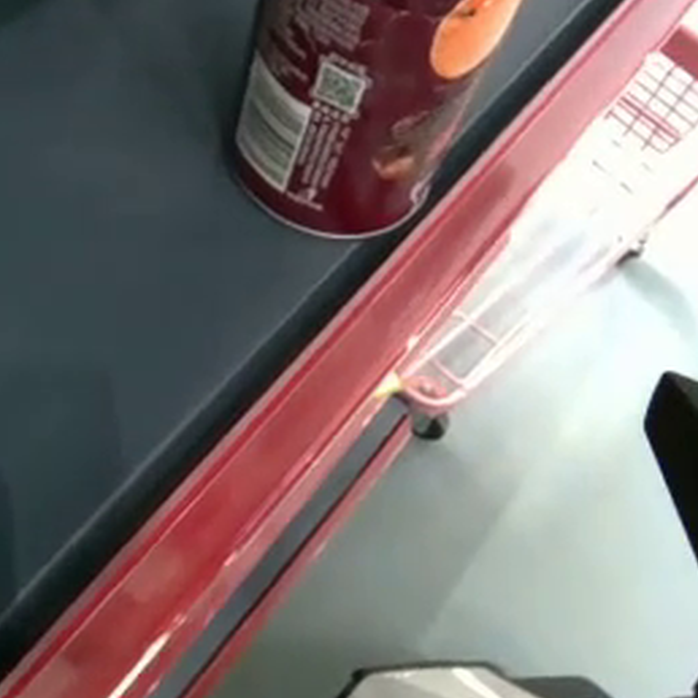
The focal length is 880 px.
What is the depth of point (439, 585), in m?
1.230
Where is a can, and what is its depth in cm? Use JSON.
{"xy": [388, 9], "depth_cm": 20.0}
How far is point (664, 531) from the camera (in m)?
1.346
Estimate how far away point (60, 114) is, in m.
0.268
